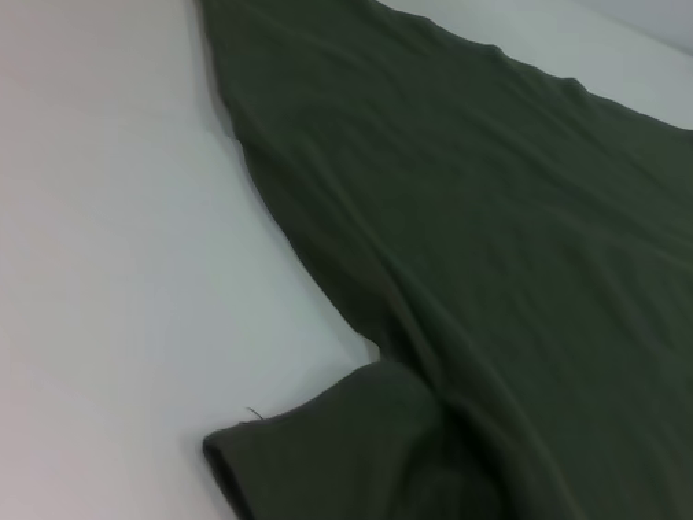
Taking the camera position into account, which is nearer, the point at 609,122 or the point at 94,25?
the point at 94,25

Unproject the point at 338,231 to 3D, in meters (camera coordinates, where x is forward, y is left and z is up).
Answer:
(0.360, 0.004, 0.012)

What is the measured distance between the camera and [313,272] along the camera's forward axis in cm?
32.8

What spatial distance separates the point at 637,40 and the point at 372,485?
0.95 metres

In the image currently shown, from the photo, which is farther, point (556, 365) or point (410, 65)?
point (410, 65)

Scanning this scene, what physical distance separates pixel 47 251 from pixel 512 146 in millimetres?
345

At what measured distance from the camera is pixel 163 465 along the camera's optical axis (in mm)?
231

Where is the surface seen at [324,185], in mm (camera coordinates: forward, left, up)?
(386, 10, 34)

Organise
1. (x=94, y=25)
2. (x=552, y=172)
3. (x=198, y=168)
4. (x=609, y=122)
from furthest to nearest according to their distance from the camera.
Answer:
(x=609, y=122) → (x=552, y=172) → (x=94, y=25) → (x=198, y=168)

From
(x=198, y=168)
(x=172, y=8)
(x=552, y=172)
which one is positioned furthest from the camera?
(x=552, y=172)

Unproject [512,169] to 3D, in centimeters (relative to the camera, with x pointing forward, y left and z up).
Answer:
(51.3, -10.2, 5.6)

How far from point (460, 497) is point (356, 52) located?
35.0cm

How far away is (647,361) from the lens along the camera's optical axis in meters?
0.40

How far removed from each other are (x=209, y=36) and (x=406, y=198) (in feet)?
0.48

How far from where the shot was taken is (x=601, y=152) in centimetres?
62.3

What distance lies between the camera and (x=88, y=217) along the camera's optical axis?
296 millimetres

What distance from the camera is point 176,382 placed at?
25.6cm

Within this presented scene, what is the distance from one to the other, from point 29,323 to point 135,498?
65mm

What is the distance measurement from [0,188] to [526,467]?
199 mm

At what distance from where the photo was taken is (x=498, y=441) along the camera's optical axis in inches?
11.18

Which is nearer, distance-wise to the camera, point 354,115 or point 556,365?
point 556,365

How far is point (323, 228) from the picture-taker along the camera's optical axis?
1.170 ft

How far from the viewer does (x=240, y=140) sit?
1.275ft
